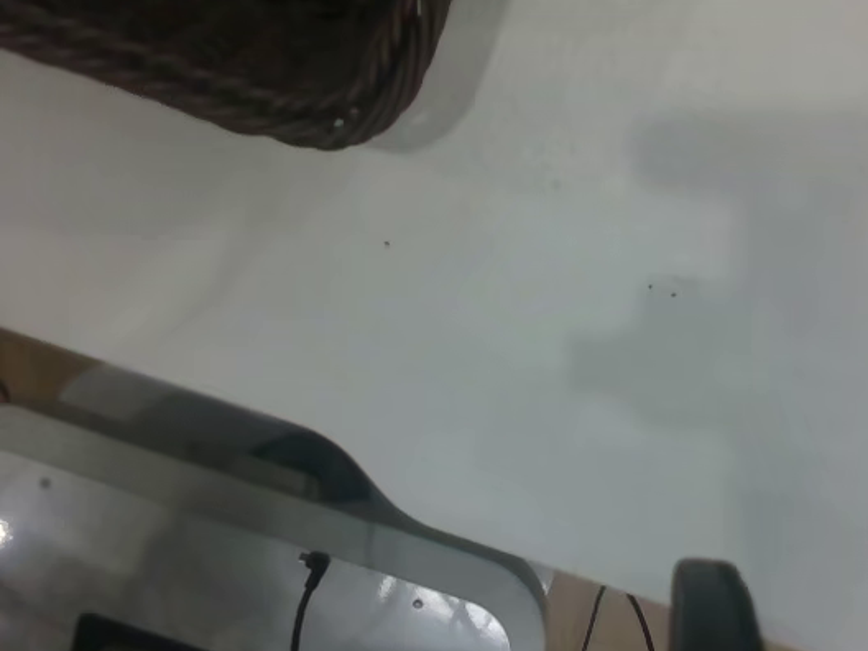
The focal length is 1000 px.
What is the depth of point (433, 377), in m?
0.41
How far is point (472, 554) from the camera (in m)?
0.79
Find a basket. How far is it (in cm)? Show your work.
Position in the image: (281, 64)
Opposite edges: (55, 66), (428, 66)
Apparent size = 428 - 55 = 373 px
Actual size ≈ 11.2 cm
Depth = focal length * actual size / apparent size = 1000 * 11.2 / 373 = 30.0 cm
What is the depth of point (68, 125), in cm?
40.3
